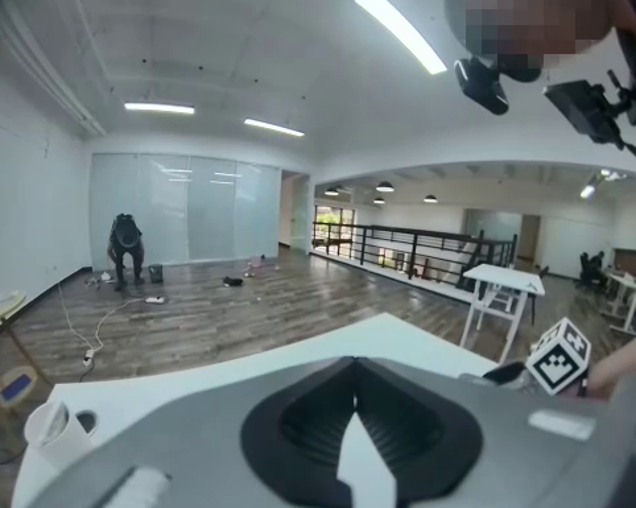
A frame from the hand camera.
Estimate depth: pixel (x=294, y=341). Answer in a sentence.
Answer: Relative to the camera, pixel (x=294, y=341) sits at a depth of 5.4ft.
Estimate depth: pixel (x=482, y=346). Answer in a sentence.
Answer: Relative to the camera, pixel (x=482, y=346) sits at a depth of 4.6ft.
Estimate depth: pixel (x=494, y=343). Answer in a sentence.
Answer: Relative to the camera, pixel (x=494, y=343) sits at a depth of 4.6ft.
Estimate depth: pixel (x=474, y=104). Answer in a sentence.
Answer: Relative to the camera, pixel (x=474, y=104) sits at a depth of 6.6ft.
